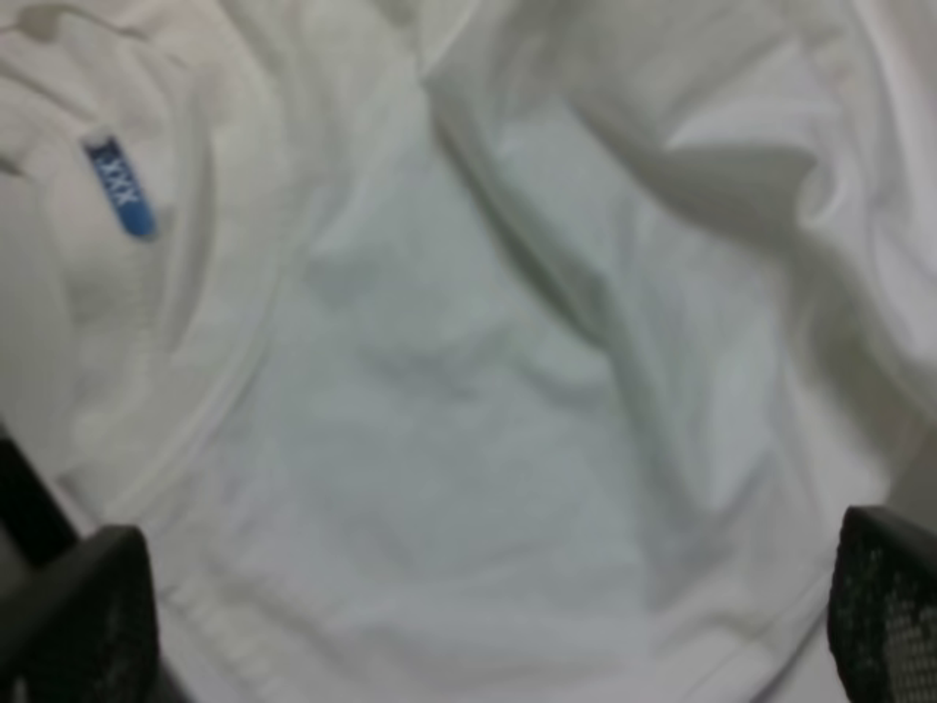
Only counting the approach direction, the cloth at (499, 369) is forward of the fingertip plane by 15.1 cm.
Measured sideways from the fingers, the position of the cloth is 0.7 cm right.
